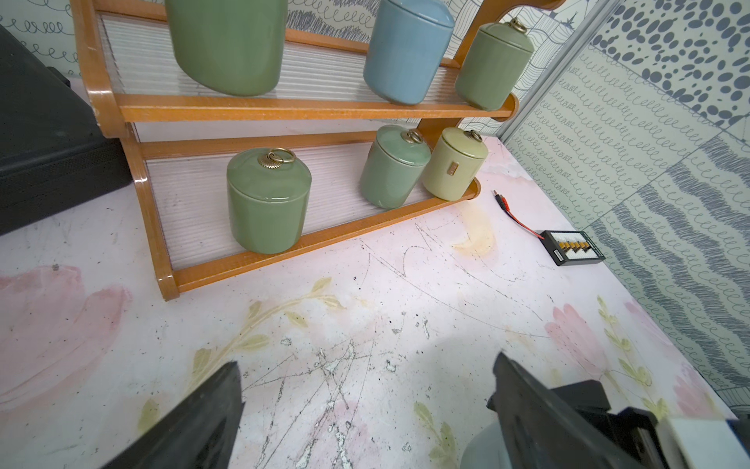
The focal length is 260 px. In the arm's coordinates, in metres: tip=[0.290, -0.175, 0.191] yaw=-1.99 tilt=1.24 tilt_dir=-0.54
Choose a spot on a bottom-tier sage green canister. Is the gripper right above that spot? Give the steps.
Bottom-tier sage green canister: at (269, 179)
Where the gripper would land: (298, 440)
Gap right in the picture ≈ -0.070 m
Gap up in the picture ≈ 0.158 m
Picture right, in the arm's axes = (cos(yaw), sin(yaw)) = (cos(-1.99), sin(-1.99)) = (-0.407, -0.913)
Picture up, in the arm's axes = (-sin(yaw), cos(yaw)) = (0.913, -0.407)
Move = gap right · picture right + gap up · picture up = -0.070 · (-0.407, -0.913) + 0.158 · (0.913, -0.407) = (0.173, 0.000) m
Target = tip + move = (0.290, -0.175) + (0.173, 0.000) = (0.463, -0.175) m
Distance to move = √(0.173² + 0.000²) = 0.173 m
Lined up (within 0.02 m)? 0.173 ≥ 0.02, so no
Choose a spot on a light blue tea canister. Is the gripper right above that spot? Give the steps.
Light blue tea canister: at (412, 30)
Where the gripper would land: (298, 440)
Gap right in the picture ≈ 0.022 m
Gap up in the picture ≈ 0.250 m
Picture right, in the arm's axes = (cos(yaw), sin(yaw)) = (cos(-1.99), sin(-1.99)) = (-0.407, -0.913)
Picture up, in the arm's axes = (-sin(yaw), cos(yaw)) = (0.913, -0.407)
Move = gap right · picture right + gap up · picture up = 0.022 · (-0.407, -0.913) + 0.250 · (0.913, -0.407) = (0.219, -0.122) m
Target = tip + move = (0.290, -0.175) + (0.219, -0.122) = (0.509, -0.297) m
Distance to move = √(0.219² + (-0.122)²) = 0.251 m
Lined up (within 0.02 m)? 0.251 ≥ 0.02, so no
